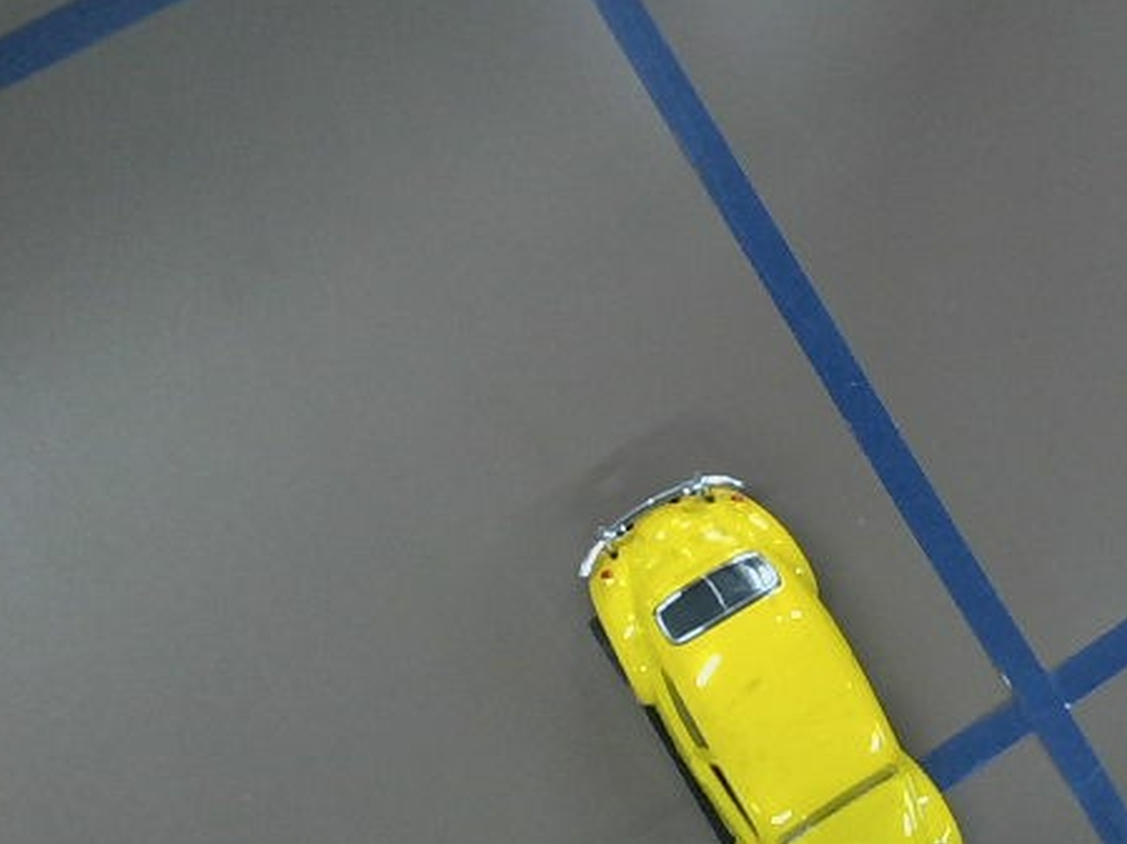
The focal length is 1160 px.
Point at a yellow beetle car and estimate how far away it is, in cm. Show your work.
Location: (837, 835)
Opposite edges: (681, 773), (861, 668)
Span in the image = √((861 − 681)² + (773 − 668)²) = 208 px
Real span ≈ 4.4 cm
Depth = focal length × real span ÷ span in the image = 1160 × 4.4 ÷ 208 = 24.5 cm
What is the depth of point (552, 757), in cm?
26.2
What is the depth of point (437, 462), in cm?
26.0
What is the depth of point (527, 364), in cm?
26.4
